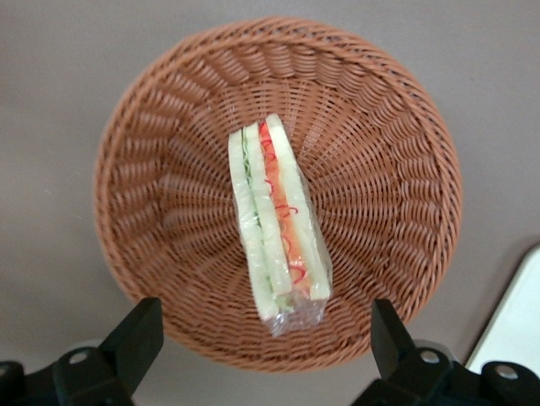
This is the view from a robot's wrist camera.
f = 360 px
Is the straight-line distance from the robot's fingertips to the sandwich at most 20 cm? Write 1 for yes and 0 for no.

1

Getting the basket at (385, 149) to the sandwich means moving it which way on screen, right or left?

left

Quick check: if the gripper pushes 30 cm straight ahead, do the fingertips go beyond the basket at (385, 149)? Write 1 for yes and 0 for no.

1

